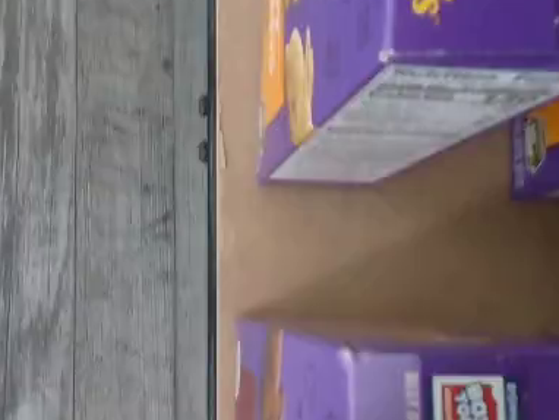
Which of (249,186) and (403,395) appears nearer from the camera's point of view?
(403,395)

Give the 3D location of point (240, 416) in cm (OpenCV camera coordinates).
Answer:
(-1.4, 7.2, 30.8)

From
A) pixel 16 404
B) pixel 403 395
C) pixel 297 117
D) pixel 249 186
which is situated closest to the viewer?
pixel 403 395

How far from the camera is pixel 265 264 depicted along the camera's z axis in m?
0.358

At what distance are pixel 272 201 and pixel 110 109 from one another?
0.361 feet

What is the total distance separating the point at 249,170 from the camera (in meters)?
0.361

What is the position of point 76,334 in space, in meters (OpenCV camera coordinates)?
(-0.095, 0.058, 0.410)

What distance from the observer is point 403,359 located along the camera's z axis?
0.512 ft

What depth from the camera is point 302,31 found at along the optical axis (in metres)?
0.246

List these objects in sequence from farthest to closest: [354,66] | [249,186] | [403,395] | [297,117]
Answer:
1. [249,186]
2. [297,117]
3. [354,66]
4. [403,395]

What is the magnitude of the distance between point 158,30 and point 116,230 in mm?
101

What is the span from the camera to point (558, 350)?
0.161 m

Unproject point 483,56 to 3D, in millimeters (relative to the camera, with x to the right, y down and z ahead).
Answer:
(38, -29, 166)

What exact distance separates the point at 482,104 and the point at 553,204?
0.185 meters

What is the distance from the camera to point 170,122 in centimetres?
42.5

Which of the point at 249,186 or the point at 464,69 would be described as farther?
the point at 249,186

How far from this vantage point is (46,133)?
1.365 ft

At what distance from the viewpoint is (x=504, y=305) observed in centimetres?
36.6

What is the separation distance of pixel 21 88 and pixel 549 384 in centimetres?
32.1

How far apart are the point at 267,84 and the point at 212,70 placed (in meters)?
0.055

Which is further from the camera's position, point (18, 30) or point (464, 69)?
point (18, 30)

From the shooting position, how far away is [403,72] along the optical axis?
0.173m

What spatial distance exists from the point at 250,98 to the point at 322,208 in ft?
0.178
